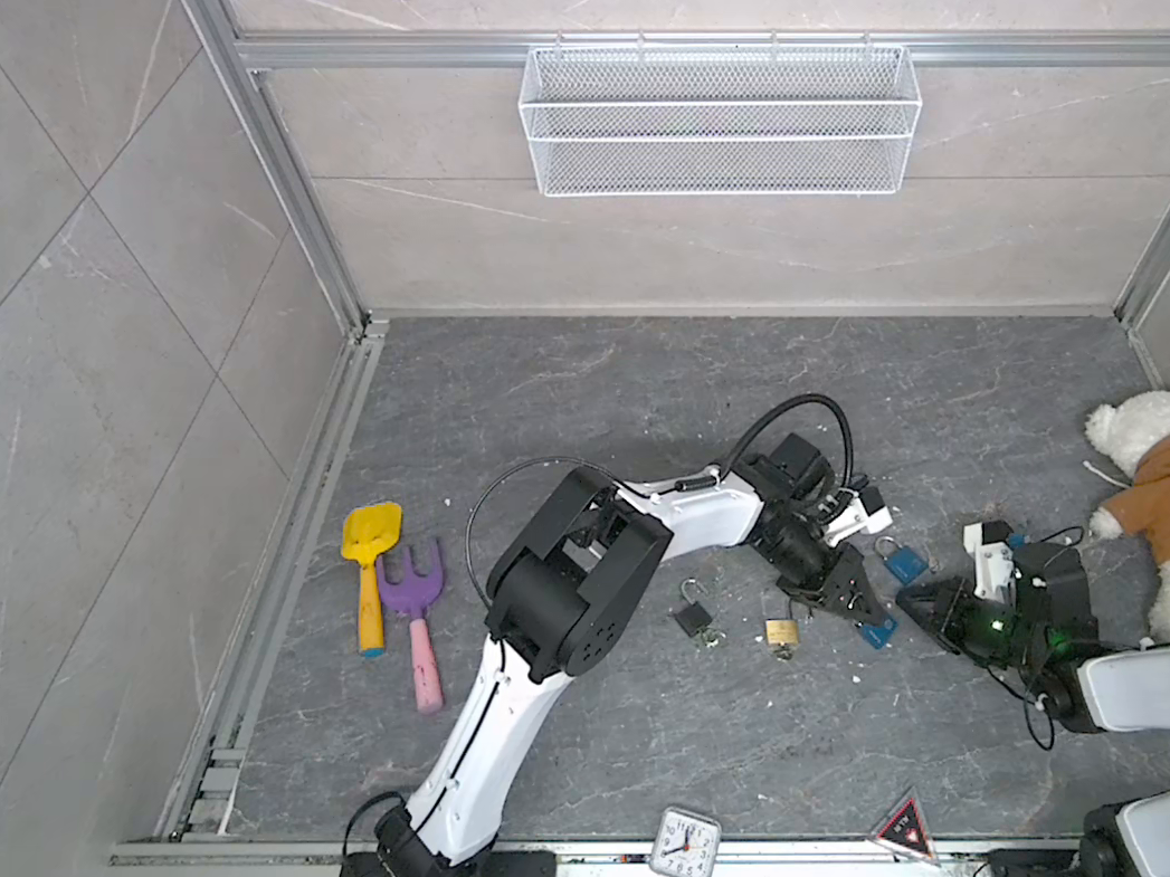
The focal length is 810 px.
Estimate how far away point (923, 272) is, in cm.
121.6
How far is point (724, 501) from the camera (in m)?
0.71
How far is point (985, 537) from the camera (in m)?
0.88
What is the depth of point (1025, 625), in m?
0.79
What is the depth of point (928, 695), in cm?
87.5
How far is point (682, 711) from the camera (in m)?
0.86
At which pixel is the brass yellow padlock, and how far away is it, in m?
(780, 631), 0.911 m
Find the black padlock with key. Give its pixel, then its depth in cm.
(695, 620), 91.7 cm
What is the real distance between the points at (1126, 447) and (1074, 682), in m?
0.42
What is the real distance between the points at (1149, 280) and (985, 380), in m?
0.32
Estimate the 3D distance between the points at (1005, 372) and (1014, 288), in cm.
15.5
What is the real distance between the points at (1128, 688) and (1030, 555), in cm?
16.0
